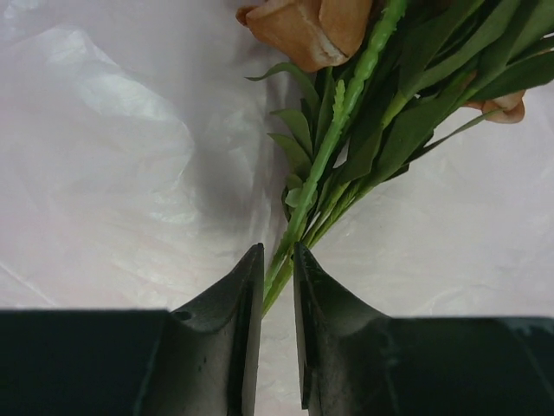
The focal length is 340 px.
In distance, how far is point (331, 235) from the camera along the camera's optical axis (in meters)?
0.17

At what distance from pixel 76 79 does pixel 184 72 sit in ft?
0.12

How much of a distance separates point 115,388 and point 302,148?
0.11 metres

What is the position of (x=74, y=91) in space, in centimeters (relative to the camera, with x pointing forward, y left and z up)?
(12.0, 7.4, 4.2)

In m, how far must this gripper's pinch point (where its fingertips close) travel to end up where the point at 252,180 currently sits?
0.03

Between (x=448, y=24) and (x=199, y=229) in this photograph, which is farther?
(x=199, y=229)

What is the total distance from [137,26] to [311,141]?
7.2cm

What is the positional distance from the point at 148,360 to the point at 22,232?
14.8 centimetres

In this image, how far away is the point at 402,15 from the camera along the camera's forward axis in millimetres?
102

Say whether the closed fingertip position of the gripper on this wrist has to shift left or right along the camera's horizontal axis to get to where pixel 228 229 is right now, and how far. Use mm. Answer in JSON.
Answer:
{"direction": "left", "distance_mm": 23}

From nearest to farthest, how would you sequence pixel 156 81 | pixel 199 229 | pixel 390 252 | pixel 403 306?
pixel 156 81 < pixel 199 229 < pixel 390 252 < pixel 403 306

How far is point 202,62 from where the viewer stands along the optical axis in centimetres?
12.2

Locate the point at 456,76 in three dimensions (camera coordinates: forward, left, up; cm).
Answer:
(10.6, -5.5, 4.2)

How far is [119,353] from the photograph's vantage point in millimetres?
32

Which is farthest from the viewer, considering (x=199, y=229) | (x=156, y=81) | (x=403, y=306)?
(x=403, y=306)

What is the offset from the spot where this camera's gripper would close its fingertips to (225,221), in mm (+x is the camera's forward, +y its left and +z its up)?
(9, 25, 13)

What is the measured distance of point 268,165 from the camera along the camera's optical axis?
0.15 meters

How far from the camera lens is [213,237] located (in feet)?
0.53

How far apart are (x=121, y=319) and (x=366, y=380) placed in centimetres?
2.8

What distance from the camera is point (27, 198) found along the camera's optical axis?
137 mm

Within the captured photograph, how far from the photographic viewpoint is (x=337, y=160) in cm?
13.9

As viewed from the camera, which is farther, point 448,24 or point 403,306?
point 403,306

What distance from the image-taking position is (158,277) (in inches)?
6.64

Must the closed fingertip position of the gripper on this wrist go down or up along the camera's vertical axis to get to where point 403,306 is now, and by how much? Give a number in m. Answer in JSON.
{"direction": "down", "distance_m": 0.043}

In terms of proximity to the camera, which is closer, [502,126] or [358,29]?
[358,29]

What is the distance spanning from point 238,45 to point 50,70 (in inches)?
2.57

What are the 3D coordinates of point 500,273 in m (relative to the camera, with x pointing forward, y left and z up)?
(0.211, -0.138, -0.040)
